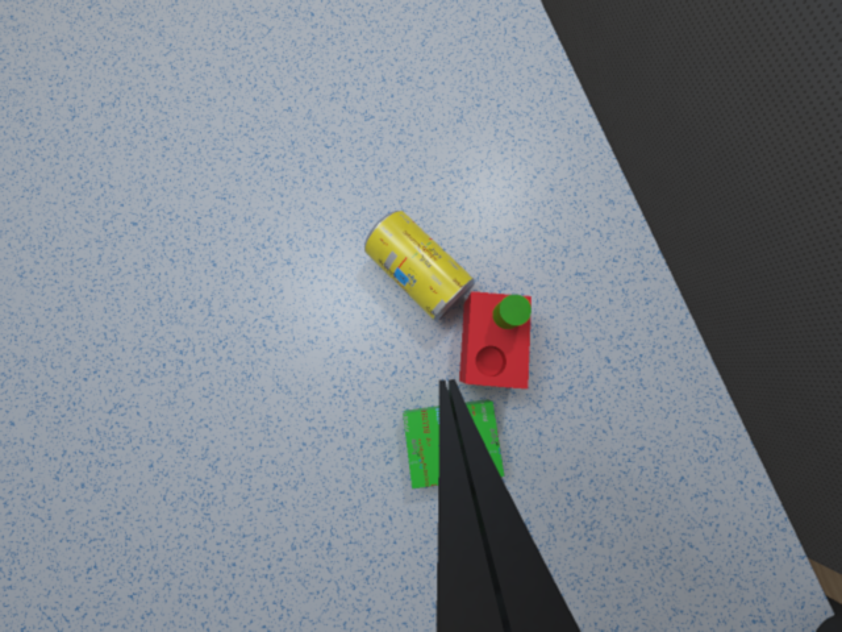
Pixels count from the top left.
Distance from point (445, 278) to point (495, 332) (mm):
77
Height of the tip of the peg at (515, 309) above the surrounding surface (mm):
35
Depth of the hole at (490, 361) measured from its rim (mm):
19
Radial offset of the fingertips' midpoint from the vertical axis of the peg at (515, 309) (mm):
98
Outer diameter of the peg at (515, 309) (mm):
29
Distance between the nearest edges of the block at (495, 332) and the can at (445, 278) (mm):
5
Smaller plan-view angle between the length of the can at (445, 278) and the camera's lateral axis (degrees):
45
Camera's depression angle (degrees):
82
